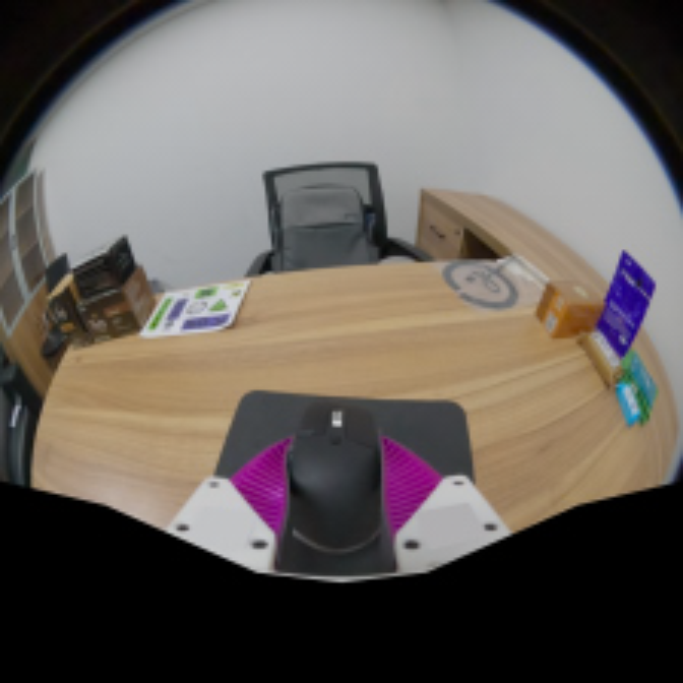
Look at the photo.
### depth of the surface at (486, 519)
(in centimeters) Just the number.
6.6

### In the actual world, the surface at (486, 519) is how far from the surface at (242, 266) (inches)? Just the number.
69.1

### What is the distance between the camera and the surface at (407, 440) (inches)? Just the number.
9.9

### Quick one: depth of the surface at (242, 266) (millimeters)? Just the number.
1589

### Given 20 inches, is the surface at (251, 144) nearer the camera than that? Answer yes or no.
no

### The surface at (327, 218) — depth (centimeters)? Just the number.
79.4

